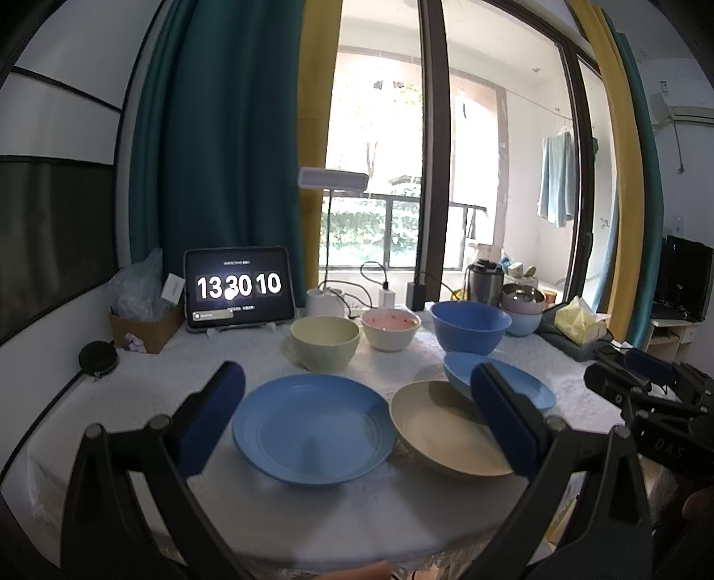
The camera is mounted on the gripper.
Which is closer to the camera if you compare the cardboard box near 145,328 and the beige plate near 446,428? Use a full sentence.
Answer:
Checking the cardboard box near 145,328 against the beige plate near 446,428, the one with less depth is the beige plate.
Which is nearer in depth, the blue plate near 313,428 or point 249,167? Use a full sentence.
Answer:
Comparing the blue plate near 313,428 and point 249,167, the smaller distance from the camera belongs to the blue plate near 313,428.
Of the two, point 230,312 and point 255,507, which one is farther back? Use a full sentence.
Answer:
Of point 230,312 and point 255,507, the one with the larger depth is point 230,312.
The beige plate near 446,428 and the blue plate near 313,428: distance in cm? Use a full sentence.
Answer:
Taking depth into account, the beige plate near 446,428 and the blue plate near 313,428 are 17.3 centimeters apart.
how far the cardboard box near 145,328 from point 385,306
(in cm) Use a full sentence.
Answer:
Measured in 3D, the distance from the cardboard box near 145,328 to point 385,306 is 51.2 centimeters.
Tell me the distance from the viewpoint to point 385,306. (in cm) Answer in a sentence.
Answer:
The distance from the camera to point 385,306 comes out to 63.0 centimeters.
Point 435,111 is less than 100 centimeters from camera, true?
Answer:
yes
